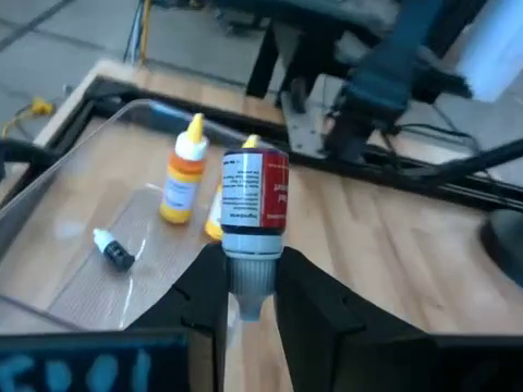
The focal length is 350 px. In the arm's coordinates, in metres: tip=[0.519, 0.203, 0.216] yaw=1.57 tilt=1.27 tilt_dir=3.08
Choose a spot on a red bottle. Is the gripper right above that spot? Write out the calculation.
Red bottle: at (254, 207)
Where the gripper would land: (254, 262)
Error right in the picture ≈ -0.006 m
Error up in the picture ≈ -0.001 m
Picture right, in the arm's axes = (cos(yaw), sin(yaw)) = (cos(1.57), sin(1.57)) = (0.001, 1.000)
Picture up, in the arm's axes = (-sin(yaw), cos(yaw)) = (-1.000, 0.001)
Move = error right × picture right + error up × picture up = -0.006 × (0.001, 1.000) + (-0.001) × (-1.000, 0.001) = (0.001, -0.006) m
Target = tip + move = (0.519, 0.203) + (0.001, -0.006) = (0.520, 0.197) m
Distance to move = √(0.001² + (-0.006)²) = 0.006 m
Lined up (within 0.02 m)? 0.006 < 0.02, so yes
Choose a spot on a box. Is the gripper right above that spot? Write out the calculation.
Box: at (35, 234)
Where the gripper would land: (254, 262)
Error right in the picture ≈ -0.150 m
Error up in the picture ≈ 0.155 m
Picture right, in the arm's axes = (cos(yaw), sin(yaw)) = (cos(1.57), sin(1.57)) = (0.001, 1.000)
Picture up, in the arm's axes = (-sin(yaw), cos(yaw)) = (-1.000, 0.001)
Move = error right × picture right + error up × picture up = -0.150 × (0.001, 1.000) + 0.155 × (-1.000, 0.001) = (-0.155, -0.150) m
Target = tip + move = (0.519, 0.203) + (-0.155, -0.150) = (0.364, 0.053) m
Distance to move = √((-0.155)² + (-0.150)²) = 0.216 m
Lined up (within 0.02 m)? 0.216 ≥ 0.02, so no
